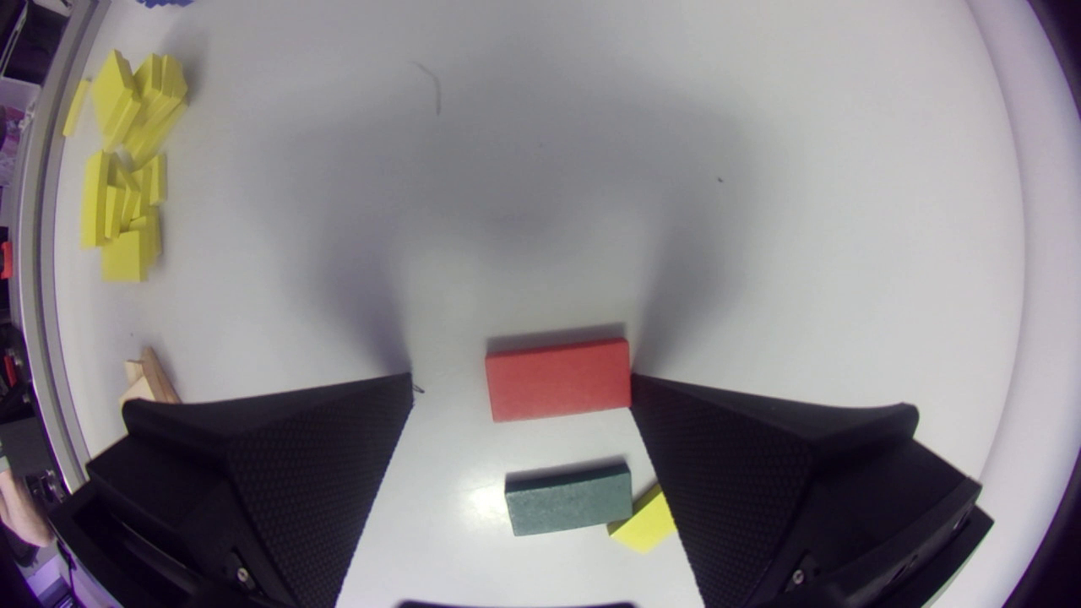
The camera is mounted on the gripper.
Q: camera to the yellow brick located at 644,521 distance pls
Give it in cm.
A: 11.2 cm
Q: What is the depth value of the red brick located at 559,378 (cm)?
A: 10.5 cm
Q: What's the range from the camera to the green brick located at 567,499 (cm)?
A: 11.0 cm
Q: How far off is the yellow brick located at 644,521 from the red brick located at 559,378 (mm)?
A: 65 mm
